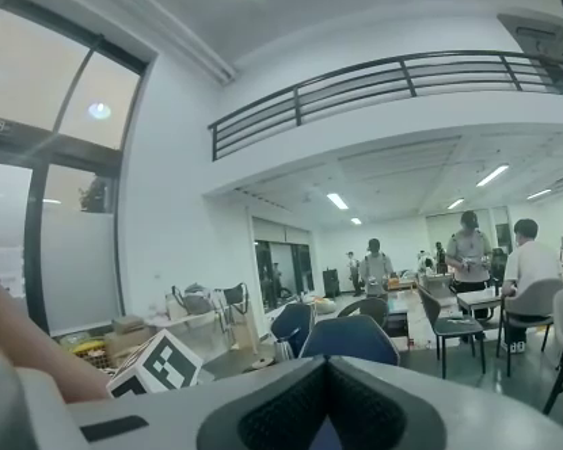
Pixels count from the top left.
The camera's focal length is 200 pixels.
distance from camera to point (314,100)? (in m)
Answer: 2.9
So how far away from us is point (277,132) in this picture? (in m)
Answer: 3.2
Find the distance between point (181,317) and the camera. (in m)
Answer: 2.1
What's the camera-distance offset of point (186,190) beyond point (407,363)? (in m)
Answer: 1.7
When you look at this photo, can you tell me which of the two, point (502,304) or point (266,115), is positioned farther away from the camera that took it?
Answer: point (266,115)
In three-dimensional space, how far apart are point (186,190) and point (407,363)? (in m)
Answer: 3.9
